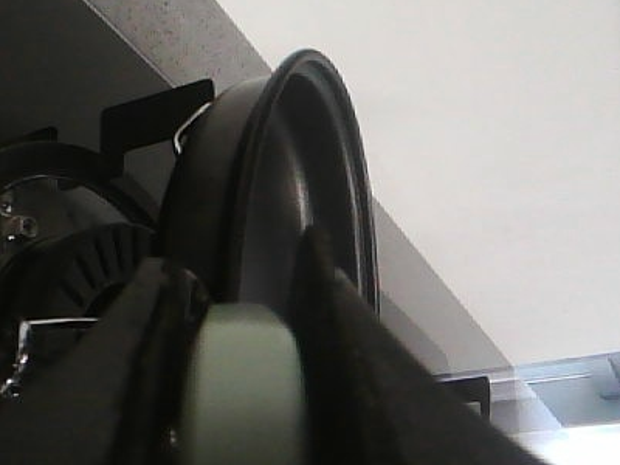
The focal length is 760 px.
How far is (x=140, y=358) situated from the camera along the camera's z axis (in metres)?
0.087

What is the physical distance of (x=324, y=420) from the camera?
0.096 meters

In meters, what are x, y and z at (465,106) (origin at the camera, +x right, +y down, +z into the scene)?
(0.118, -0.096, 0.581)

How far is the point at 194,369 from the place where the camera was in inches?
3.72

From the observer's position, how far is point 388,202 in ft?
2.386

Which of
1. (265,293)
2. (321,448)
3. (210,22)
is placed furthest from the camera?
(210,22)

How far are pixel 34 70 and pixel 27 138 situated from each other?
0.039 meters

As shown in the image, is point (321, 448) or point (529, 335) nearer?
point (321, 448)

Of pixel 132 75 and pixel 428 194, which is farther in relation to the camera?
pixel 428 194

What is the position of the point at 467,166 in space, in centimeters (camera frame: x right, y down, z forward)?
(13.6, -5.8, 66.9)

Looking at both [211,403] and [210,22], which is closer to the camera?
[211,403]

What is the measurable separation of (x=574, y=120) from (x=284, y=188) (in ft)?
1.401

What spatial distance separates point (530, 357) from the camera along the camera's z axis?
47.55 inches

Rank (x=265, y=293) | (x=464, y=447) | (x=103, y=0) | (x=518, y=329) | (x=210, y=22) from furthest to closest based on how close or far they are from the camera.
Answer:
1. (x=518, y=329)
2. (x=210, y=22)
3. (x=103, y=0)
4. (x=265, y=293)
5. (x=464, y=447)

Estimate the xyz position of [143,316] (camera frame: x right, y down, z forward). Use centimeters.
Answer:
(-2.1, 1.1, 9.7)

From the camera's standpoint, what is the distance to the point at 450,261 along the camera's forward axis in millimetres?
862

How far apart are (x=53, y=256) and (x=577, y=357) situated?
1.092 metres

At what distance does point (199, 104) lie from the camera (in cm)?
27.8

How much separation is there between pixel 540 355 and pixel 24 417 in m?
1.196

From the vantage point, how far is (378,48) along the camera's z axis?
51.4cm

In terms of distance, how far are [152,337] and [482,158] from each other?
591mm

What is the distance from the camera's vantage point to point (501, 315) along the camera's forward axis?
3.392 feet

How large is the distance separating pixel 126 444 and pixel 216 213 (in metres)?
0.070
